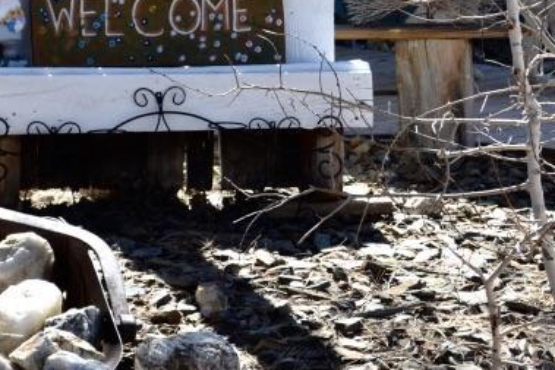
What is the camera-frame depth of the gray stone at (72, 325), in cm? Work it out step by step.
Opposite edges: (49, 321), (100, 338)
Real span parallel to the image plane ≈ 12.1 cm
Span in the image = √((100 − 49)² + (338 − 321)²) = 54 px
Focal length ≈ 1890 px
Depth = focal length × real span / span in the image = 1890 × 12.1 / 54 = 423.5 cm
